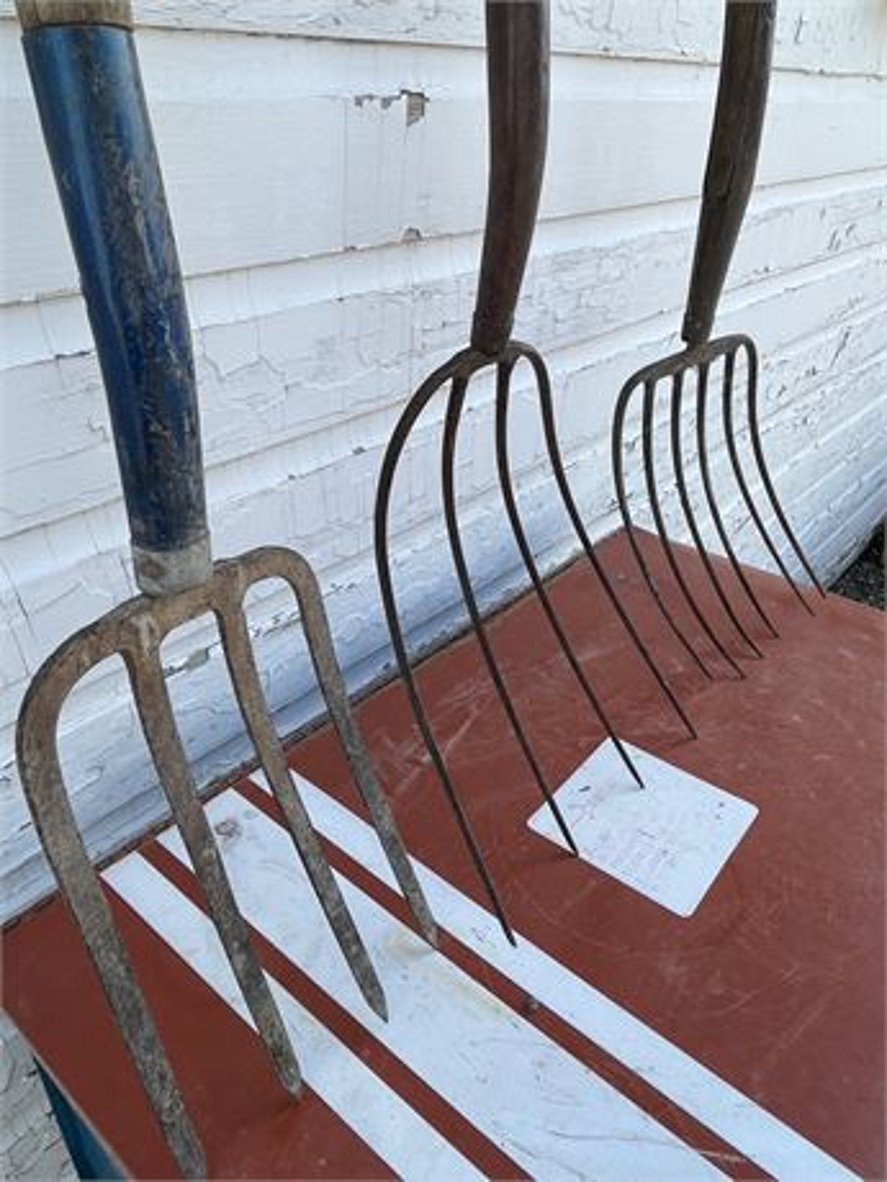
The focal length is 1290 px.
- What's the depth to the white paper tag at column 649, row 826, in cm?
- 72.9 cm
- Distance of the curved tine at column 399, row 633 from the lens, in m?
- 0.706 m
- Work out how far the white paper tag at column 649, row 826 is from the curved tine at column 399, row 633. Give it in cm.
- 17.9 cm
